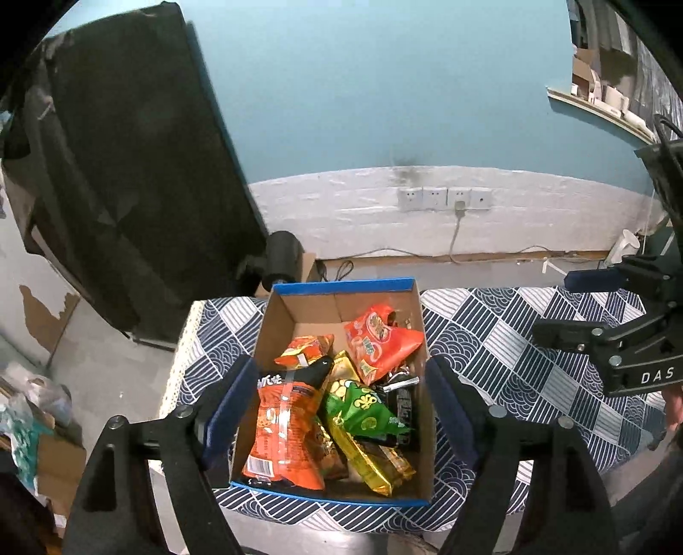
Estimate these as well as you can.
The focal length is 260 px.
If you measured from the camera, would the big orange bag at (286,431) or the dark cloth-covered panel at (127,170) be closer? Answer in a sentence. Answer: The closer one is the big orange bag.
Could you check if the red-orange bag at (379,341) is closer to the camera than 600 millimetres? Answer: Yep.
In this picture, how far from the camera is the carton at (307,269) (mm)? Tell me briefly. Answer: Around 955 millimetres.
